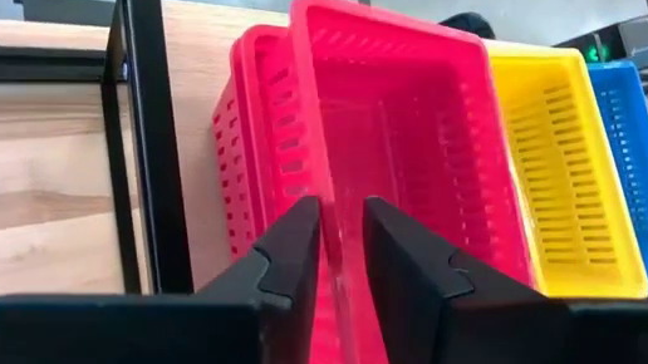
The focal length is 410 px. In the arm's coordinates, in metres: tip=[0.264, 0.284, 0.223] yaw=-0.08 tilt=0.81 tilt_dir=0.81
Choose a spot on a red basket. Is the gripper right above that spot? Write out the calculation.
Red basket: pixel (398, 84)
Spot straight below the gripper: (150, 238)
Error right in the picture ≈ 0.068 m
Error up in the picture ≈ 0.069 m
Picture right, in the arm's axes = (cos(yaw), sin(yaw)) = (cos(-0.08), sin(-0.08)) = (0.997, -0.080)
Picture up, in the arm's axes = (-sin(yaw), cos(yaw)) = (0.080, 0.997)
Move = error right × picture right + error up × picture up = 0.068 × (0.997, -0.080) + 0.069 × (0.080, 0.997) = (0.073, 0.063) m
Goal = tip + move = (0.264, 0.284) + (0.073, 0.063) = (0.337, 0.347) m
Distance to move = √(0.073² + 0.063²) = 0.096 m
Lined up (within 0.02 m)? 0.096 ≥ 0.02, so no
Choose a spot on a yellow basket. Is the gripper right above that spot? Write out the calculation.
Yellow basket: pixel (572, 256)
Spot straight below the gripper: (150, 238)
Error right in the picture ≈ 0.239 m
Error up in the picture ≈ -0.015 m
Picture right, in the arm's axes = (cos(yaw), sin(yaw)) = (cos(-0.08), sin(-0.08)) = (0.997, -0.080)
Picture up, in the arm's axes = (-sin(yaw), cos(yaw)) = (0.080, 0.997)
Move = error right × picture right + error up × picture up = 0.239 × (0.997, -0.080) + (-0.015) × (0.080, 0.997) = (0.237, -0.034) m
Goal = tip + move = (0.264, 0.284) + (0.237, -0.034) = (0.501, 0.250) m
Distance to move = √(0.237² + (-0.034)²) = 0.239 m
Lined up (within 0.02 m)? 0.239 ≥ 0.02, so no
